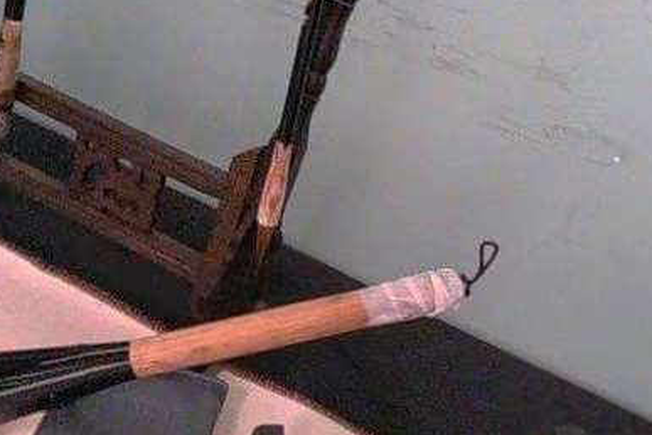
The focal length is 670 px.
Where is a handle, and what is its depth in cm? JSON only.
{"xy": [428, 294], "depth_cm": 22.1}
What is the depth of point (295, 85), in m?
0.268
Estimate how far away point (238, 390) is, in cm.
34.1
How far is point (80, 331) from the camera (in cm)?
33.8
